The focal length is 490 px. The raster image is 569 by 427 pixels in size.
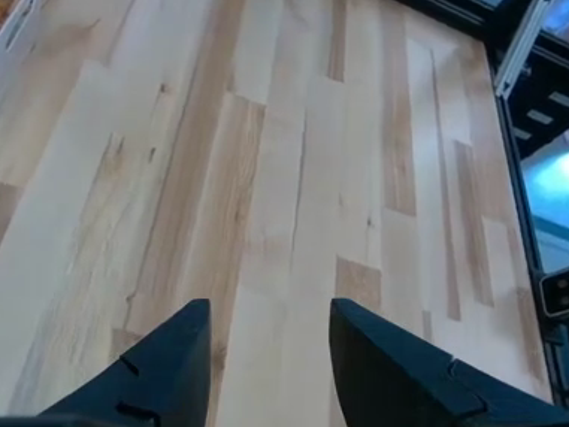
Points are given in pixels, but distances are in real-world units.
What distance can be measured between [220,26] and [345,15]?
0.205 metres

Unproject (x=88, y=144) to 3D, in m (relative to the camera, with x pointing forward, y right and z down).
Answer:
(0.388, -0.163, -0.058)

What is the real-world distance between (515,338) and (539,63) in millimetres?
663

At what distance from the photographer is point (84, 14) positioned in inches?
18.07

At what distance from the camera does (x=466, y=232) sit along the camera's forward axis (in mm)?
544

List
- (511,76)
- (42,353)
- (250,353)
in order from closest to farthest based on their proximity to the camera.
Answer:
(42,353)
(250,353)
(511,76)

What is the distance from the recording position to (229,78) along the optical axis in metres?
0.502

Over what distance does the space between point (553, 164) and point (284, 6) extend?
2.039 metres

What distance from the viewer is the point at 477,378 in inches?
2.80

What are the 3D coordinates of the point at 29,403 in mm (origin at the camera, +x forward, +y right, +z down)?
(275, -158, 117)

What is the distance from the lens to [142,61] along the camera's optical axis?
0.461 meters

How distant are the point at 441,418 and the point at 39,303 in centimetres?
30.9

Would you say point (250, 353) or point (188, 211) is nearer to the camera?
point (250, 353)

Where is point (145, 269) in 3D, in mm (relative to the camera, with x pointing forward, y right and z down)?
(355, -106, 42)

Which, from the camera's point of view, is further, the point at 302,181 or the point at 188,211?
the point at 302,181

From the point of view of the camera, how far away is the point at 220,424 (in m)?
0.323

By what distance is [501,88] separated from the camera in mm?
771

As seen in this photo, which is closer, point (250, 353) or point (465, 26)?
point (250, 353)

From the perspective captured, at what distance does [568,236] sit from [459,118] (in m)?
1.662

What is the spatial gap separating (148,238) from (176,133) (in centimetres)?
11.3

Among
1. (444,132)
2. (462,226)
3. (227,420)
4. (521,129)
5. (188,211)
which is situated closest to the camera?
(227,420)

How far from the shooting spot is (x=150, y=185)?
0.394 metres

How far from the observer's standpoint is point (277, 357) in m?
0.369
